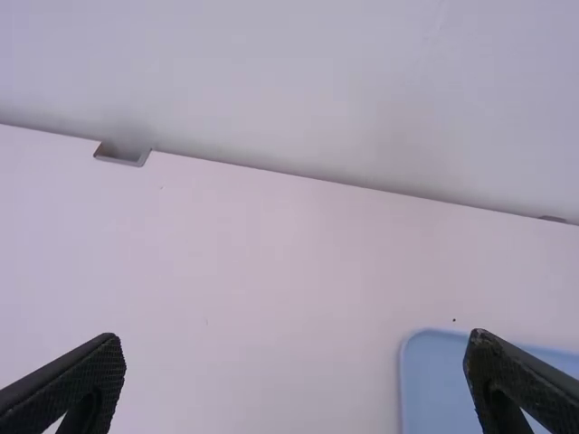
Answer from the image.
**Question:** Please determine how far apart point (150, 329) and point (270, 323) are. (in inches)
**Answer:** Estimated: 4.4 in.

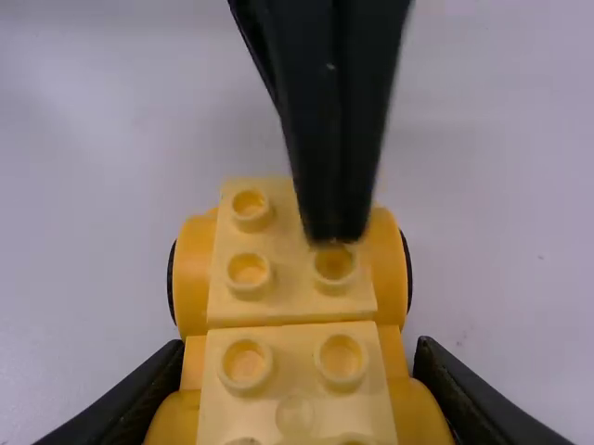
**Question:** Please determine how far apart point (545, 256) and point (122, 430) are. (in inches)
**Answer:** Estimated: 5.2 in.

